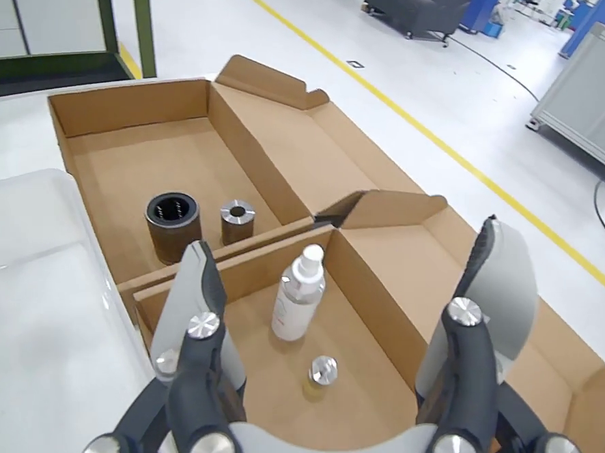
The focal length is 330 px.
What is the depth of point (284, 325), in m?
0.323
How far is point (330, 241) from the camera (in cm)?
39.7
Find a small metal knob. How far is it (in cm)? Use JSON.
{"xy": [323, 370], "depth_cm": 29.3}
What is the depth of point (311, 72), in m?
2.083
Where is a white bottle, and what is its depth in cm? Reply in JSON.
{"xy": [298, 297], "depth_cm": 28.3}
